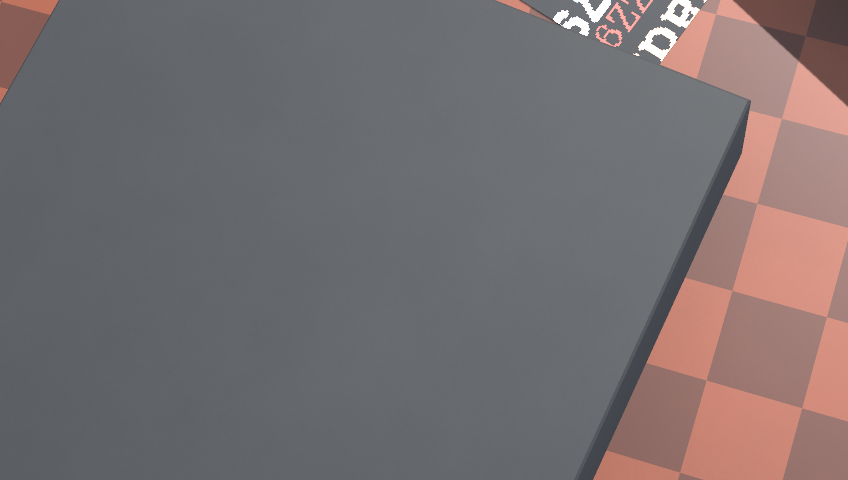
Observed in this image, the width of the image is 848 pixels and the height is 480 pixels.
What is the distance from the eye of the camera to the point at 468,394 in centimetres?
46.3

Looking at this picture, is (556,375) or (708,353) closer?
(556,375)

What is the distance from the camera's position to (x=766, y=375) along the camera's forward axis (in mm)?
501

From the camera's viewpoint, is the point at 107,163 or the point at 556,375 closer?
the point at 556,375

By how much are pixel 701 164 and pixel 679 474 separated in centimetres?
9.3

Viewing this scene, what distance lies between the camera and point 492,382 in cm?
46.3

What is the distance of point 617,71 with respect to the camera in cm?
48.5

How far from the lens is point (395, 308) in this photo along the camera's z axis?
1.551 feet

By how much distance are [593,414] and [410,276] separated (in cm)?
6.5

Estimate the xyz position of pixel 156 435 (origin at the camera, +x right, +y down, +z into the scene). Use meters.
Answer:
(-0.075, 0.055, 0.470)

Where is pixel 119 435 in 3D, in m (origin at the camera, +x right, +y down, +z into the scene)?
(-0.085, 0.055, 0.471)

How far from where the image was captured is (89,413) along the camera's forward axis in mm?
474

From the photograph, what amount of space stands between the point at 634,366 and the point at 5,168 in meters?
0.194

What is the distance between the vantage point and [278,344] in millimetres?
474

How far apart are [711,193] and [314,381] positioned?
0.125 meters

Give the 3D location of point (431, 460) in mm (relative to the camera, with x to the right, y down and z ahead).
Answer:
(2, 60, 459)

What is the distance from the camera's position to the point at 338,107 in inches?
19.39

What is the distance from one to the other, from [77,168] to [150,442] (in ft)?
0.283

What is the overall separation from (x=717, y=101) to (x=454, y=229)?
0.274 ft

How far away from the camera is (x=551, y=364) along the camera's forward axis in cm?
46.3
